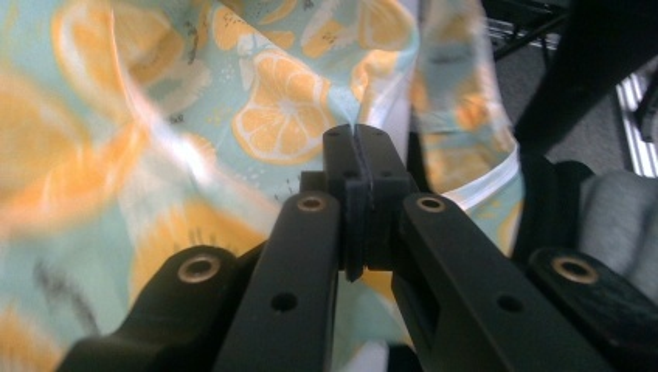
Q1. How far away from the viewer does pixel column 89, row 152 sit (centimetres)? Number only.
A1. 16.1

Q2. Please estimate how far pixel column 59, row 231 lies from pixel column 432, row 254. Answer in centimetres. Number only.
A2. 16.0

Q3. Depth of pixel column 135, row 183 from the viewer (centimetres)? Number only.
A3. 15.5

Q4. Range to pixel column 238, row 61 (centimetres)? Number only.
A4. 18.5

Q5. What depth does the camera see pixel column 90, row 208 at (centimetres)? Number only.
A5. 15.1

